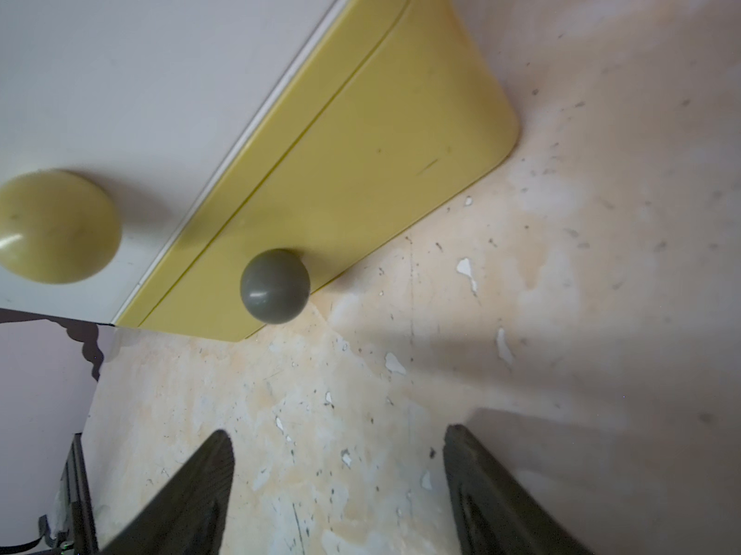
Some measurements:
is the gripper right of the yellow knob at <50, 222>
Yes.
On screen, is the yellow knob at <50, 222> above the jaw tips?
Yes.
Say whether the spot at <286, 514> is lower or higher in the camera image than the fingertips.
Lower.
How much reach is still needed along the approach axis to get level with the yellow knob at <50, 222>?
Around 1.1 cm.
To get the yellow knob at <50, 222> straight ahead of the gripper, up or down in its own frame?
Up.
